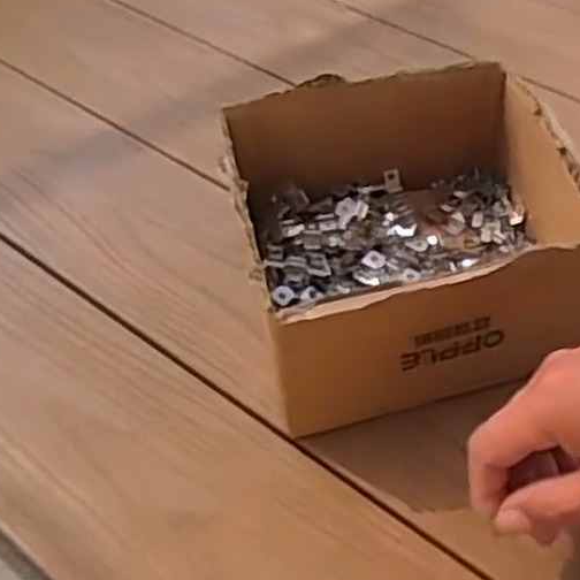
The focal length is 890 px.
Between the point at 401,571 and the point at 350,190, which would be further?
the point at 350,190

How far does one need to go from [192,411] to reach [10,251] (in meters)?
0.207

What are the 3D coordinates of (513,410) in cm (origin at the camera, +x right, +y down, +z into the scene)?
(10.3, 5.5, 40.7)

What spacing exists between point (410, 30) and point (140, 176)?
0.318 m

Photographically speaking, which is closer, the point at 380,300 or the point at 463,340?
the point at 380,300

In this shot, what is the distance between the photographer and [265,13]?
907mm

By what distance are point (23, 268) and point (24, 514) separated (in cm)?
19.6

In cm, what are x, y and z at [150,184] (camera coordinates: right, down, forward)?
(-11.1, -8.6, 73.1)

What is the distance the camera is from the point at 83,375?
1.995 feet

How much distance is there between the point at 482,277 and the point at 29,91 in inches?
20.05

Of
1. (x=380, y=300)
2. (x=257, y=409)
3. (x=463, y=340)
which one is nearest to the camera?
(x=380, y=300)

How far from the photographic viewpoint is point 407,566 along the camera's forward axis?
19.80 inches

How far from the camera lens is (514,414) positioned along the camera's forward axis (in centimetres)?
40.6

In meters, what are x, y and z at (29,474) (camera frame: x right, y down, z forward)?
(-0.152, 0.107, 0.565)

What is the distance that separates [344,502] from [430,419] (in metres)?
0.073

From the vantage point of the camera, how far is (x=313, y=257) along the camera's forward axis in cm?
60.0

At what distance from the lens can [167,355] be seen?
2.006ft

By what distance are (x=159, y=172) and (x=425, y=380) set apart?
31.3 cm

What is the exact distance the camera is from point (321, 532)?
52.1cm

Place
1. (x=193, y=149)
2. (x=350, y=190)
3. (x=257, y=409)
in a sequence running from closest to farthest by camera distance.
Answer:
1. (x=257, y=409)
2. (x=350, y=190)
3. (x=193, y=149)

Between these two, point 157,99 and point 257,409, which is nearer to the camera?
point 257,409

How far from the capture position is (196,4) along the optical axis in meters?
0.916

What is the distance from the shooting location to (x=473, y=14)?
86.4 cm
